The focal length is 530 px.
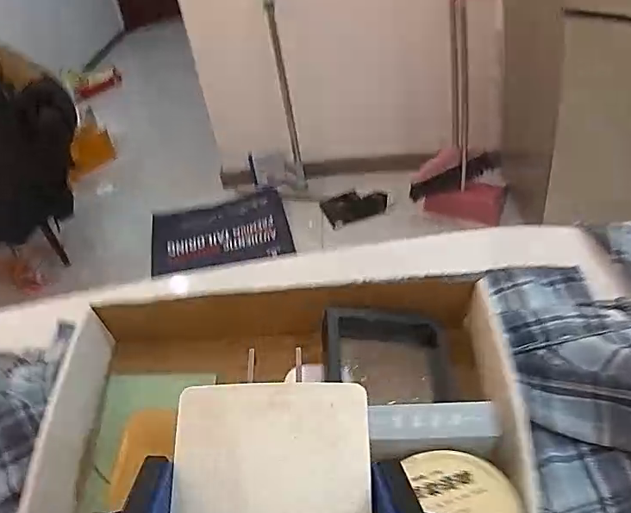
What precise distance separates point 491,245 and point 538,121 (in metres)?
1.06

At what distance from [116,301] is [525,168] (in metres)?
1.38

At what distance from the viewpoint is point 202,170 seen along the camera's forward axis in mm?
1970

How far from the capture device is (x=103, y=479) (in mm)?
256

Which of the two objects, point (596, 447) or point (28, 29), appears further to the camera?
point (28, 29)

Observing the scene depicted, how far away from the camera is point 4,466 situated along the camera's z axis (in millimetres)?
267

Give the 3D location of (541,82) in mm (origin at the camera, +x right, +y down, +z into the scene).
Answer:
(567, -448, 1196)

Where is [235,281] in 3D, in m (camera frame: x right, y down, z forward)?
(-0.058, 0.018, 0.383)

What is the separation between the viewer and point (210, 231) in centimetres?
164.9

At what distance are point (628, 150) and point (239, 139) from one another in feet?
3.92

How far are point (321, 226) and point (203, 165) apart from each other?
640 millimetres

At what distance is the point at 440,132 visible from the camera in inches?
65.78

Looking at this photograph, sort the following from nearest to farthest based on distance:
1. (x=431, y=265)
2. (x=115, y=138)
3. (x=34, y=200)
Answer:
1. (x=431, y=265)
2. (x=34, y=200)
3. (x=115, y=138)

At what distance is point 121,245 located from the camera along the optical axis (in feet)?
5.50

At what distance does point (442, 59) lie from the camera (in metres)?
1.51

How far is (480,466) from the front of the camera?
0.20m

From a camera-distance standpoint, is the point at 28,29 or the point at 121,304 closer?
the point at 121,304

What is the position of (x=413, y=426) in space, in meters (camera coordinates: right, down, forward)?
(0.044, 0.074, 0.223)

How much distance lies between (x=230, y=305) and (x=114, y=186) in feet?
6.12

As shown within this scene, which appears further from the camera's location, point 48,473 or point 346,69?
point 346,69

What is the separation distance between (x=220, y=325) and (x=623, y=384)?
0.24 meters

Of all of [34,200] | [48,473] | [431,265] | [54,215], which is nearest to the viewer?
[48,473]

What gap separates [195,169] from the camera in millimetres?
1977
